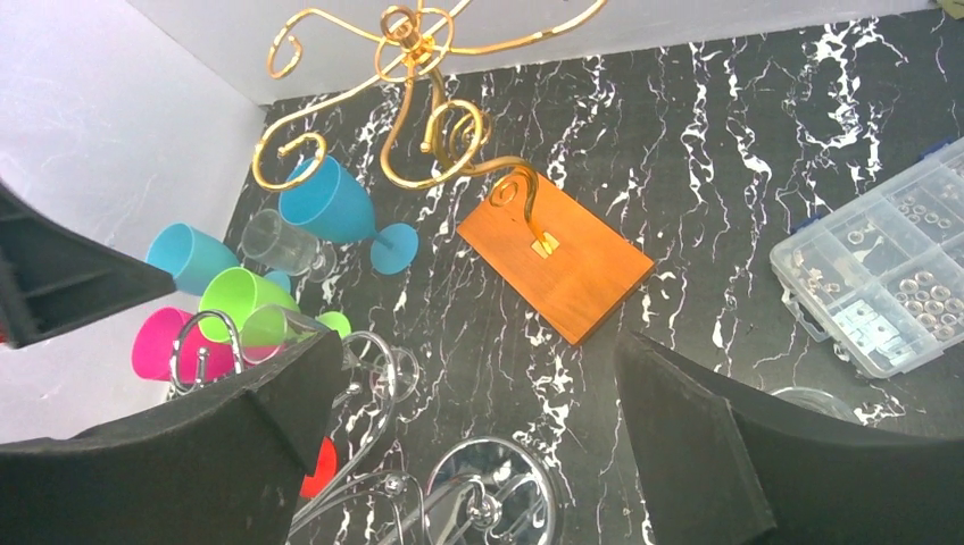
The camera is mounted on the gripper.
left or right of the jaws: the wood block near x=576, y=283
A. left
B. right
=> B. right
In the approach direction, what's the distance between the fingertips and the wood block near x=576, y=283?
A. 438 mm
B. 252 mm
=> B. 252 mm
